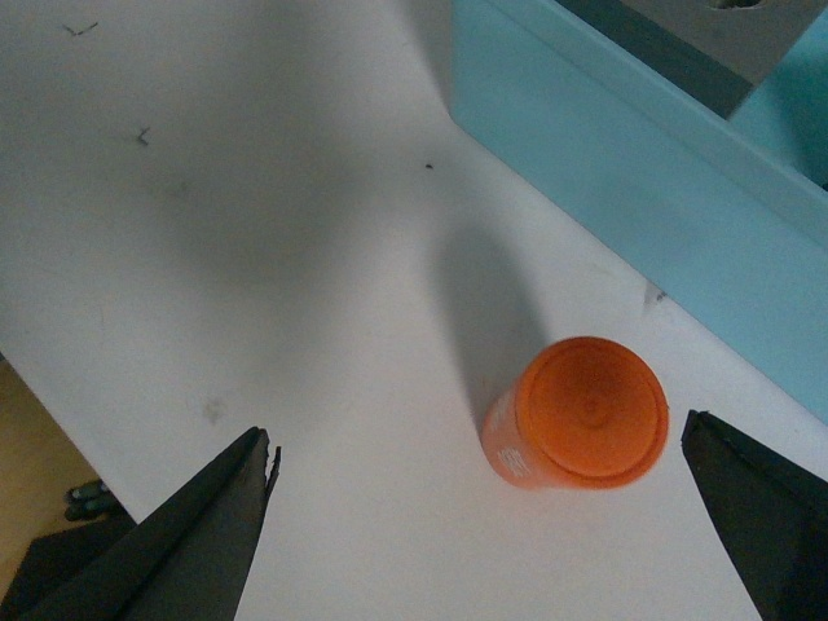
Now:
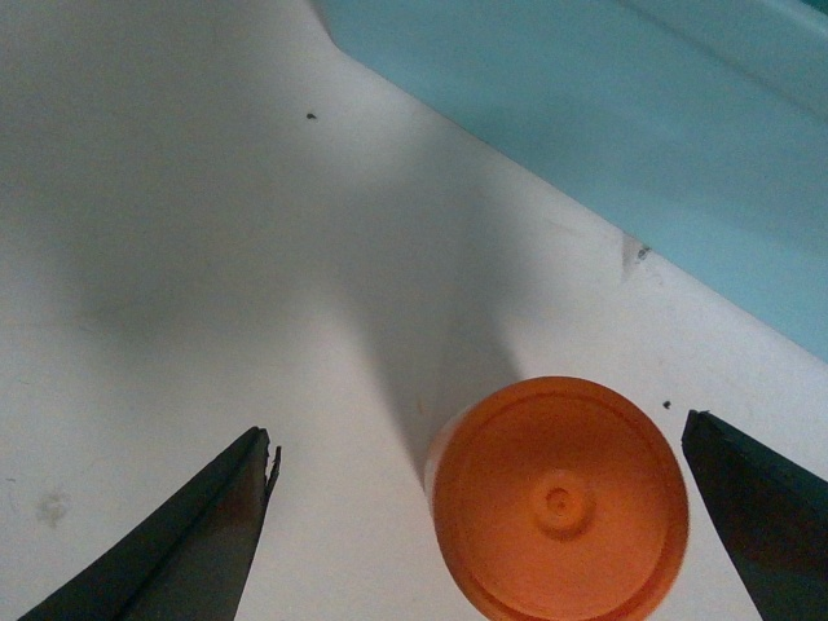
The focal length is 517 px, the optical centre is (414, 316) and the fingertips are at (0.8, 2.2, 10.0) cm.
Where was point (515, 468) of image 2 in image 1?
[568, 385]
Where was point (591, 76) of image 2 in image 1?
[641, 170]
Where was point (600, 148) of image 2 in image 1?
[639, 217]
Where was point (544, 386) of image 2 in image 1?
[591, 343]
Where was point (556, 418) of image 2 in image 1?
[597, 362]
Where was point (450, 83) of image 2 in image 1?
[536, 158]
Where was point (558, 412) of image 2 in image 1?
[598, 359]
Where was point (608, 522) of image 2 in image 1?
[619, 425]
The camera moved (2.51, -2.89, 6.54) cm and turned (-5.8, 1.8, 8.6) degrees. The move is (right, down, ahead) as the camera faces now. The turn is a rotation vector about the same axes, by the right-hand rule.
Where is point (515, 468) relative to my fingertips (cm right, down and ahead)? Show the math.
Same point in image 1: (568, 385)
Lens distortion: small
With the camera's turn undone = (568, 385) rotated by (5.8, -1.8, -8.6) degrees = (554, 310)
Parallax in y = 310 - 468 = -158 px
Pixels from centre = 310 - 316 = -6 px
Depth = (focal length * move down - pixels from centre * move ahead) / parallax = (517 * (-2.89) - (-6) * 6.54) / (-158) = (-1494.13 - (-39.24)) / (-158) = -1454.89 / (-158) = 9.2 cm
Right of the camera = (x - centre x) * depth / focal length = (515 - 414) * 9.2 / 517 = 1.8 cm
Down from the camera = (y - centre y) * depth / focal length = (468 - 316) * 9.2 / 517 = 2.7 cm
From the fingertips = (right, down, depth) - fingertips = (1.8, 2.7, 9.2) - (0.8, 2.2, 10.0) = (1.0, 0.5, -0.8) cm
Would the fingertips close on that exact spot? yes
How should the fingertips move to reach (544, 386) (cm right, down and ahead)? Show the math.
Same point in image 1: (591, 343)
Lens distortion: small
With the camera's turn undone = (591, 343) rotated by (5.8, -1.8, -8.6) degrees = (572, 265)
Parallax in y = 265 - 386 = -121 px
Pixels from centre = 265 - 316 = -51 px
Depth = (focal length * move down - pixels from centre * move ahead) / parallax = (517 * (-2.89) - (-51) * 6.54) / (-121) = (-1494.13 - (-333.54)) / (-121) = -1160.59 / (-121) = 9.6 cm
Right of the camera = (x - centre x) * depth / focal length = (544 - 414) * 9.6 / 517 = 2.4 cm
Down from the camera = (y - centre y) * depth / focal length = (386 - 316) * 9.6 / 517 = 1.3 cm
From the fingertips = (right, down, depth) - fingertips = (2.4, 1.3, 9.6) - (0.8, 2.2, 10.0) = (1.6, -0.9, -0.4) cm
Would the fingertips close on that exact spot? maybe
